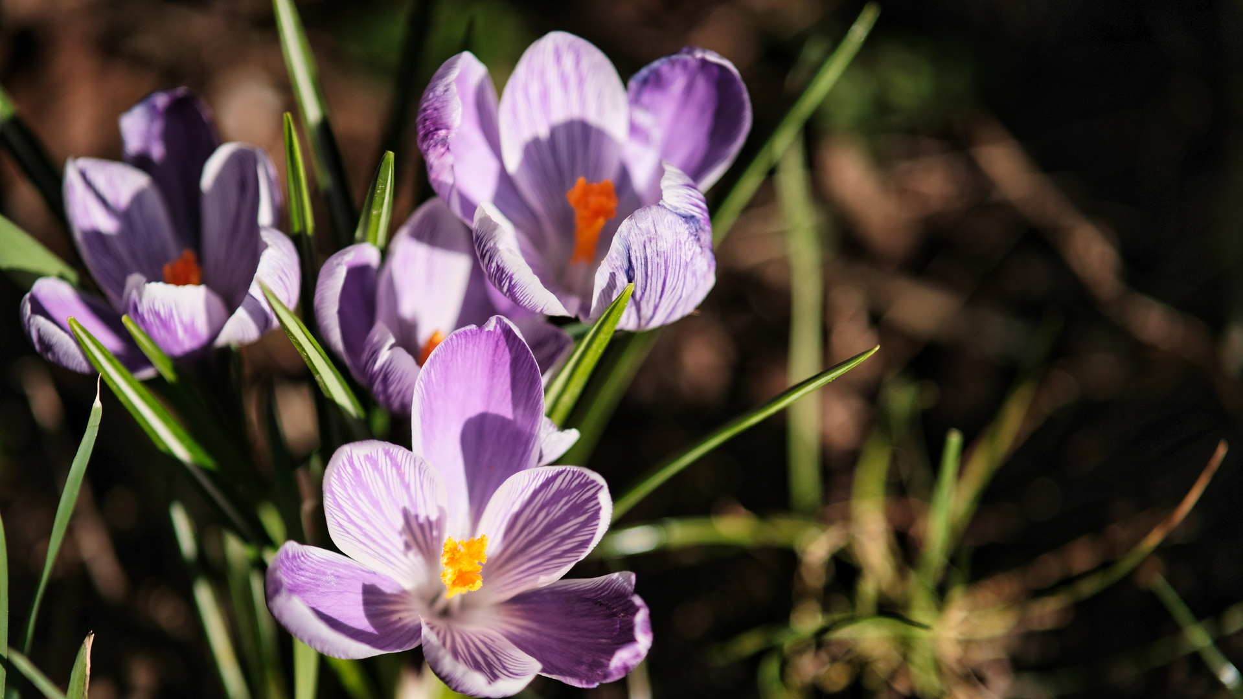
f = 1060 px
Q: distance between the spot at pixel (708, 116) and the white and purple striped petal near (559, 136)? about 1.0 inches
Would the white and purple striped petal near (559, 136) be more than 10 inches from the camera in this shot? no
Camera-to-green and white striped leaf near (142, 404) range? about 6.2 inches
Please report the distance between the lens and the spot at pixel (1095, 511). about 10.2 inches
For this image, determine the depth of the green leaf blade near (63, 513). about 6.2 inches
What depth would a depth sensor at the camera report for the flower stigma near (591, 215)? about 6.8 inches
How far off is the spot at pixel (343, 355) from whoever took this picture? about 6.2 inches
